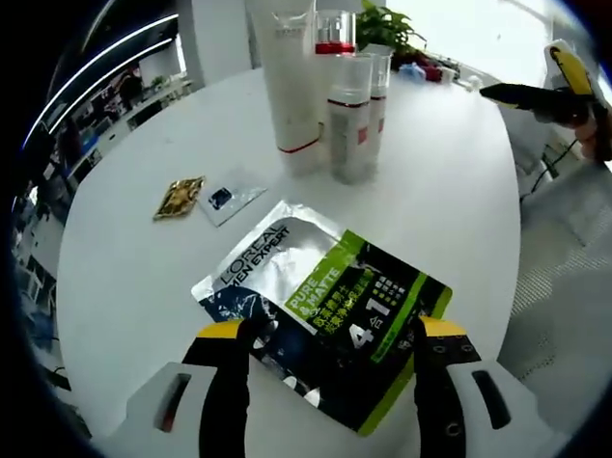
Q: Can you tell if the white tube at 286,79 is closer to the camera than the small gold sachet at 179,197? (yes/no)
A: Yes
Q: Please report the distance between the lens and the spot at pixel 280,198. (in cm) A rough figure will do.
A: 19 cm
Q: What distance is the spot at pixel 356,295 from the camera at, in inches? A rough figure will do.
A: 5 in
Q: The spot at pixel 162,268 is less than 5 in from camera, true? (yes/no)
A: No
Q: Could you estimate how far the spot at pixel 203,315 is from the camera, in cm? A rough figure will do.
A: 13 cm
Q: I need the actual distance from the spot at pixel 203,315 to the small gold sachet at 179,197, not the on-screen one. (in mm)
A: 151 mm
